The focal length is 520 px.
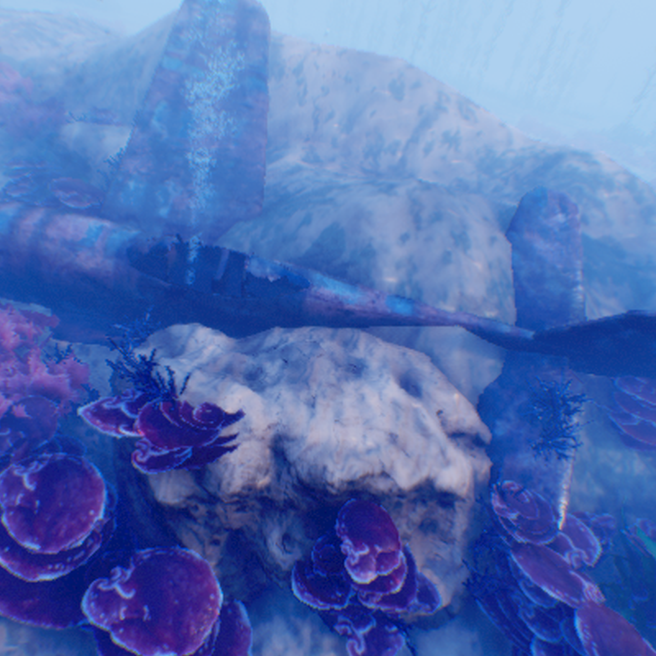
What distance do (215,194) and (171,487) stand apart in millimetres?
5820

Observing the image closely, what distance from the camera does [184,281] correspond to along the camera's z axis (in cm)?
804

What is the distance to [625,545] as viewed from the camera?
6.81 metres

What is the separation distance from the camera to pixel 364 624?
5131 millimetres

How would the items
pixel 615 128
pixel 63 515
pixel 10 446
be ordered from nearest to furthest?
pixel 63 515 < pixel 10 446 < pixel 615 128

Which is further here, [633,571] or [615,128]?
[615,128]

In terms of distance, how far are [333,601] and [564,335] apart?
174 inches

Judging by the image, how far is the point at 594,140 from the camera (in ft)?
102

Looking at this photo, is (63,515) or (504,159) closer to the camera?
(63,515)

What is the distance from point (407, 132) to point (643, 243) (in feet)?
16.9

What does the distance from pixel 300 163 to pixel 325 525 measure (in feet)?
25.5

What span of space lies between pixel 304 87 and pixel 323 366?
861 cm

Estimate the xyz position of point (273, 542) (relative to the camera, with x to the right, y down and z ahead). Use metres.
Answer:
(-0.56, 2.15, 5.11)

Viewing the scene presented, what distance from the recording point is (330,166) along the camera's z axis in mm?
11143

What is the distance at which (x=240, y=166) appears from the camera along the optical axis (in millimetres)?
9503

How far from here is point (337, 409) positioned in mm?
5575

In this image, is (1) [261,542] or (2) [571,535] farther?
(2) [571,535]

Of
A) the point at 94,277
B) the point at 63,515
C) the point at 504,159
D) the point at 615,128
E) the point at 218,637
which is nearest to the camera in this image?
the point at 63,515

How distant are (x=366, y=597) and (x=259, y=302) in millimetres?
3967

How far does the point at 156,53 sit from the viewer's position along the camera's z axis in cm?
1327

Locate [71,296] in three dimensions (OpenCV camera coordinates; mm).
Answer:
(-3780, -454, 7534)

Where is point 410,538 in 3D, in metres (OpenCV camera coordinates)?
(0.93, 2.41, 5.89)

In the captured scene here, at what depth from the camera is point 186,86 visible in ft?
32.8
